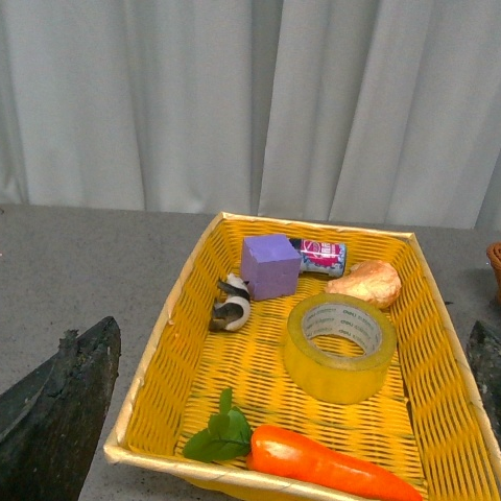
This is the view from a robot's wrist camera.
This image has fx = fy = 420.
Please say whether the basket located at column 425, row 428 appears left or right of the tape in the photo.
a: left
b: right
b
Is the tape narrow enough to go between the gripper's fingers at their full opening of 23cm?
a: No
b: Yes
b
